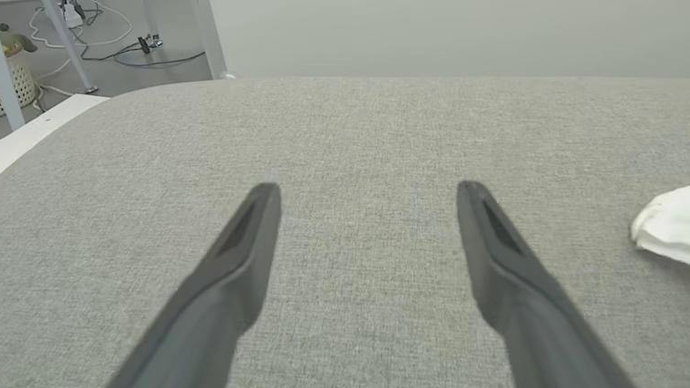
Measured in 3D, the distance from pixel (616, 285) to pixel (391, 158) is 139mm.
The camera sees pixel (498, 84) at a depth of 364mm.
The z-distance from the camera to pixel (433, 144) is 287mm.
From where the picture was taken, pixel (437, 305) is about 196mm away.
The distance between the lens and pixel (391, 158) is 278mm.
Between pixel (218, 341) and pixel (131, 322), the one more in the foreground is pixel (218, 341).
